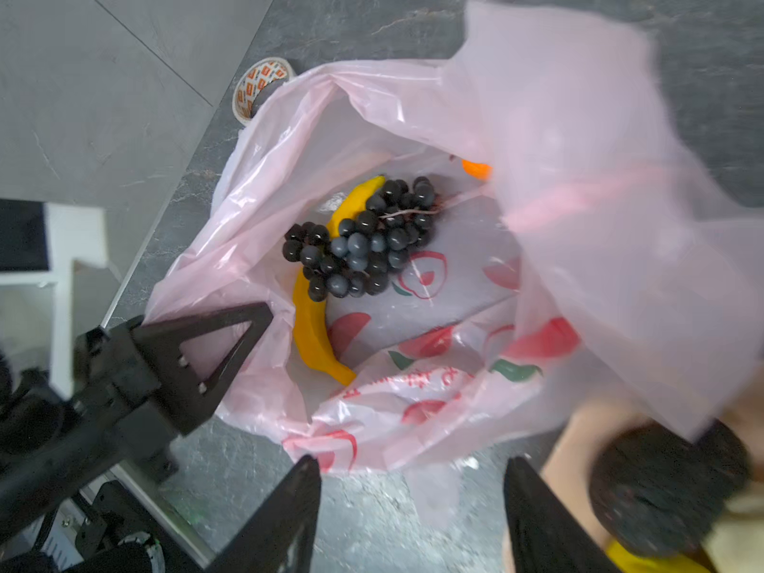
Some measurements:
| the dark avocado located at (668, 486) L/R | Right |
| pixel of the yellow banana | (316, 327) |
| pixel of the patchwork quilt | Not found |
